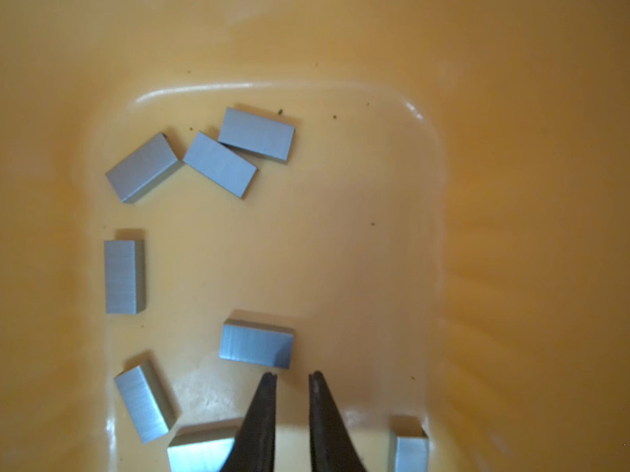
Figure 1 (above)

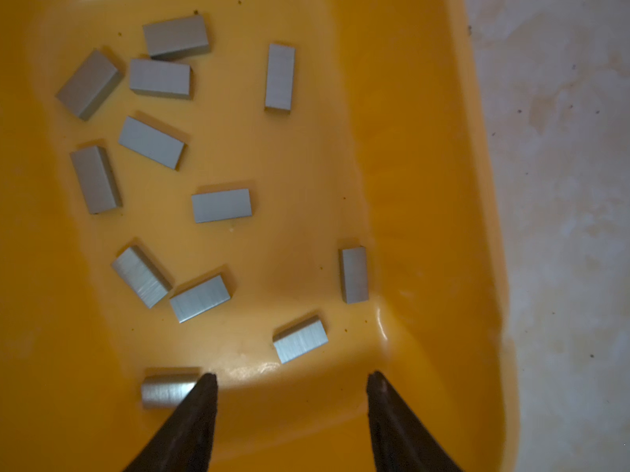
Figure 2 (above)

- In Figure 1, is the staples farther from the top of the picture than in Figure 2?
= yes
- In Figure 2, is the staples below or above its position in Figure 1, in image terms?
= above
